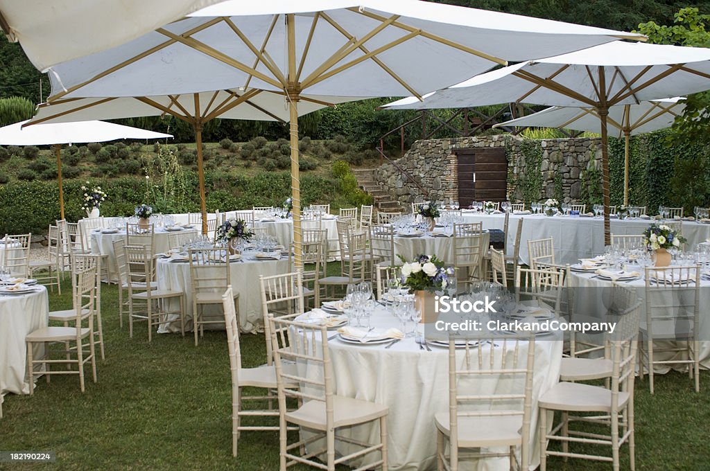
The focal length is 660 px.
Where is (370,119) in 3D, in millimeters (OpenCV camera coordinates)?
(573, -4268, 24234)

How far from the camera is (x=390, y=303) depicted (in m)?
5.12

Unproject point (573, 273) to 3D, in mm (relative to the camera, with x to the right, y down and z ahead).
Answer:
(2174, 382, 6555)

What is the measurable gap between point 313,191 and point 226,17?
1532cm

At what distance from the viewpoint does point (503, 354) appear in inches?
149

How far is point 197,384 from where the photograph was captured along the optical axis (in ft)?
20.2

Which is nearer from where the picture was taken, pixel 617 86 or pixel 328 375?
pixel 328 375

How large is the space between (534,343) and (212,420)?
9.27 feet

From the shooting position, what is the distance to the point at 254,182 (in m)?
20.7

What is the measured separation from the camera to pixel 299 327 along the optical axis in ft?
14.5

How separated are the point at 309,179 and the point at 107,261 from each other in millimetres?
10018

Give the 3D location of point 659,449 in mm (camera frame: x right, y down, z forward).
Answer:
(2073, 1458, 4496)

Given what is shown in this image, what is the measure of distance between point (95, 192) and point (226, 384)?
931cm

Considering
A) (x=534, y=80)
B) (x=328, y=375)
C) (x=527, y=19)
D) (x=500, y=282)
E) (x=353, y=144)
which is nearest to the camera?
(x=328, y=375)

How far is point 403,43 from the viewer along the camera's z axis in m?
6.40

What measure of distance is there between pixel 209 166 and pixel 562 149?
35.9 ft

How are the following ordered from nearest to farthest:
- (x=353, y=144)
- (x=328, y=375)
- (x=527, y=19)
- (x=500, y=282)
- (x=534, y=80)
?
(x=328, y=375)
(x=527, y=19)
(x=534, y=80)
(x=500, y=282)
(x=353, y=144)

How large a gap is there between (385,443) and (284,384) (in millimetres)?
792

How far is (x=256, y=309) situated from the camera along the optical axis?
318 inches

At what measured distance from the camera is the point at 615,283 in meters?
5.84

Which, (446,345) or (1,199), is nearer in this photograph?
(446,345)

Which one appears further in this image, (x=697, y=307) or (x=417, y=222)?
(x=417, y=222)

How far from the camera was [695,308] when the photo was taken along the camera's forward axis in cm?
574
